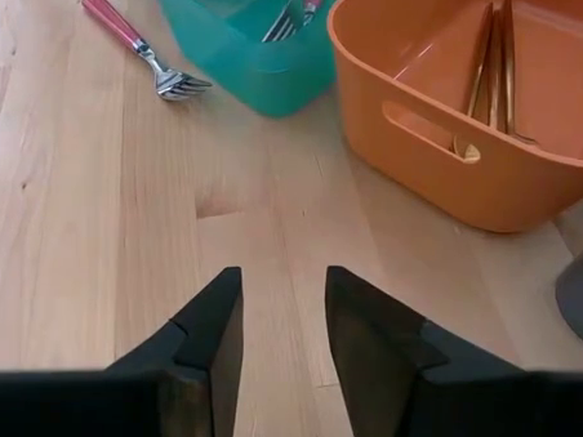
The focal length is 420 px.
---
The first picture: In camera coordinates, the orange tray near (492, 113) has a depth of 25.1 cm.
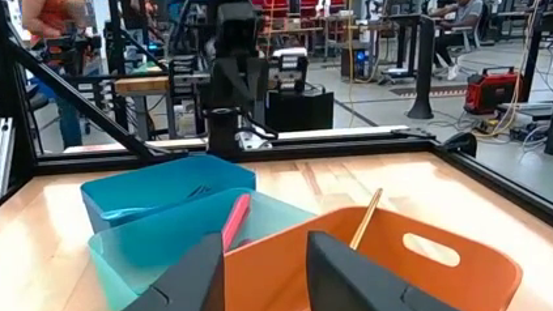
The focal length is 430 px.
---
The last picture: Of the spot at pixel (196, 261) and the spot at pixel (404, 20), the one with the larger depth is the spot at pixel (404, 20).
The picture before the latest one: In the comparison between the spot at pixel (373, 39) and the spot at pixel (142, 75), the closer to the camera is the spot at pixel (373, 39).
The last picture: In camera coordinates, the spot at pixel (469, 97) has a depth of 402.9 cm.
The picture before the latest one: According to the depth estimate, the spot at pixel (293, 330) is 20.5 cm from the camera.
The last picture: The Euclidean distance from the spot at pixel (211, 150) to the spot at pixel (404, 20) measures 371.6 cm.
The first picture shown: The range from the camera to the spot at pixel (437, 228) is 23.3 cm.
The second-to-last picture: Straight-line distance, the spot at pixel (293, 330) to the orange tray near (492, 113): 16.7 cm.
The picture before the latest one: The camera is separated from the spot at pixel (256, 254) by 22.6 cm.
